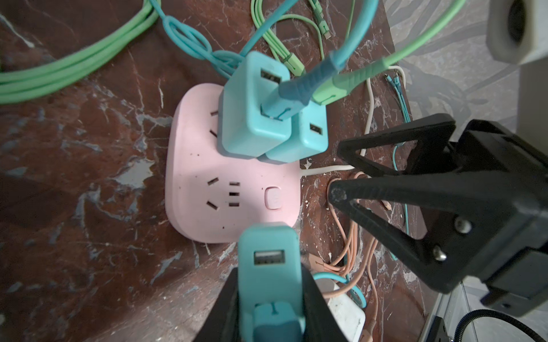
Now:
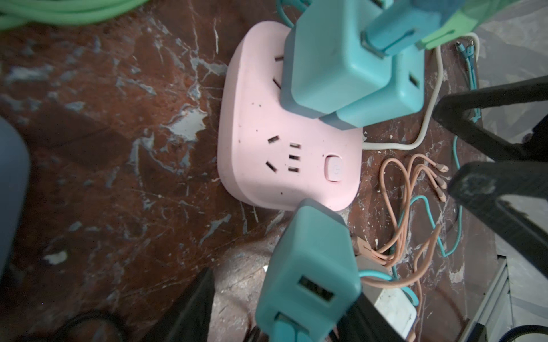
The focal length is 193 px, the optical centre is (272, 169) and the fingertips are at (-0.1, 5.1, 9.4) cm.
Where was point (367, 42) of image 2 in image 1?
[264, 113]
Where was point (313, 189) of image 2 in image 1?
[254, 219]
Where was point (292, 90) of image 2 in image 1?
[223, 142]
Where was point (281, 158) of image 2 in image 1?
[221, 196]
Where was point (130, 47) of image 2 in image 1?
[75, 112]
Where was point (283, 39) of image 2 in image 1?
[217, 97]
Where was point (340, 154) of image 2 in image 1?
[278, 185]
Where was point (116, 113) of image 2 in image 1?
[60, 173]
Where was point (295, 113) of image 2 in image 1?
[231, 156]
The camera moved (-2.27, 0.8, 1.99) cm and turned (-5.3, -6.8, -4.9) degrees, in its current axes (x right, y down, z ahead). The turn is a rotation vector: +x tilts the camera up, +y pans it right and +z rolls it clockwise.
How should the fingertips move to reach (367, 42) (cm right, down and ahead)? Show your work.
Match in image 1: (264, 113)
Lens distortion: small
Without the rotation = (264, 113) rotated by (5.3, 6.8, 4.9) degrees = (293, 93)
Parallax in x = 293 - 367 = -74 px
Pixels from centre = 293 - 272 = 21 px
Depth = (focal length * move right - pixels from centre * move ahead) / parallax = (193 * (-2.27) - 21 * 1.99) / (-74) = (-438.11 - 41.79) / (-74) = -479.9 / (-74) = 6.5 cm
Right of the camera ≈ 3.2 cm
Down from the camera ≈ -4.0 cm
Offset = (right, down, depth) - fingertips = (3.2, -4.0, 6.5) - (-0.1, 5.1, 9.4) = (3.3, -9.1, -2.9) cm
Between the fingers? no
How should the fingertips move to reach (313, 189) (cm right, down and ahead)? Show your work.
Match in image 1: (254, 219)
Lens distortion: small
Without the rotation = (254, 219) rotated by (5.3, 6.8, 4.9) degrees = (274, 199)
Parallax in x = 274 - 313 = -39 px
Pixels from centre = 274 - 272 = 2 px
Depth = (focal length * move right - pixels from centre * move ahead) / parallax = (193 * (-2.27) - 2 * 1.99) / (-39) = (-438.11 - 3.98) / (-39) = -442.09 / (-39) = 11.3 cm
Right of the camera = (x - centre x) * depth / focal length = (313 - 272) * 11.3 / 193 = 2.4 cm
Down from the camera = (y - centre y) * depth / focal length = (189 - 169) * 11.3 / 193 = 1.2 cm
Offset = (right, down, depth) - fingertips = (2.4, 1.2, 11.3) - (-0.1, 5.1, 9.4) = (2.5, -3.9, 1.9) cm
Between the fingers? no
